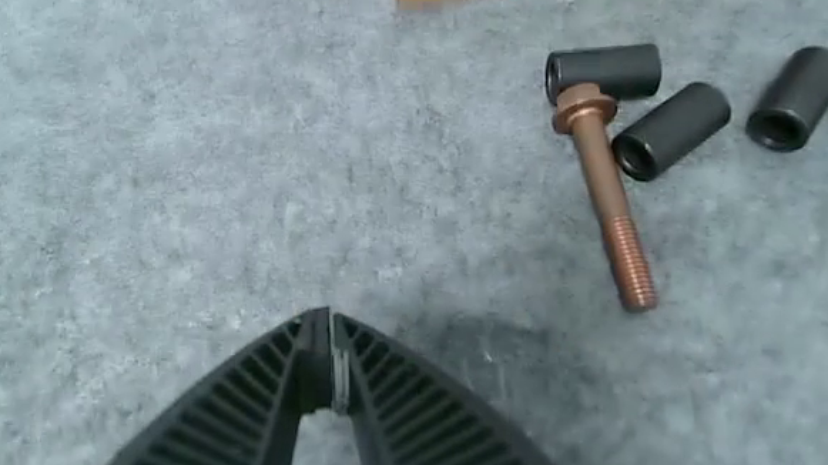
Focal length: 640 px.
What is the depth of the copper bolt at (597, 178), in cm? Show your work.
Actual span ≈ 7.3 cm
Endpoints: (578, 86), (625, 307)
Span in the image = √((625 − 578)² + (307 − 86)²) = 226 px
Depth = focal length × actual span ÷ span in the image = 640 × 7.3 ÷ 226 = 20.7 cm
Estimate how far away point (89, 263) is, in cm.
20.8
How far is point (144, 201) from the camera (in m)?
0.219
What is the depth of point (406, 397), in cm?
10.5
